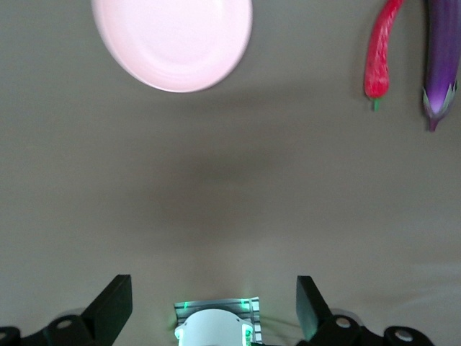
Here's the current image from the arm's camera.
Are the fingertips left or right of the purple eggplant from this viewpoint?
Left
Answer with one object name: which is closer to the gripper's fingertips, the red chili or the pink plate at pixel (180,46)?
The pink plate
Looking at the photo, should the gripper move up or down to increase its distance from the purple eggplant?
Down
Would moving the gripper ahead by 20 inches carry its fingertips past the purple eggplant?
Yep
